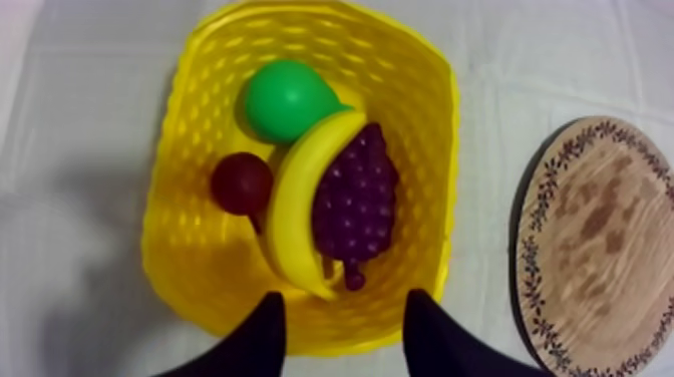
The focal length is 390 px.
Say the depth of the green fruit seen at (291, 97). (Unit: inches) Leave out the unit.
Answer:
11.5
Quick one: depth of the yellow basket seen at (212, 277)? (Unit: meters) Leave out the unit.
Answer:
0.265
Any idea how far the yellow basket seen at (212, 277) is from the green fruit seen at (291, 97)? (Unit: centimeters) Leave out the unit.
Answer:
14.7
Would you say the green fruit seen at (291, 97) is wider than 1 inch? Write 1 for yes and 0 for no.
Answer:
1
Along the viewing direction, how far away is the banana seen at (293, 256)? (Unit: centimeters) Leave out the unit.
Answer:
28.5
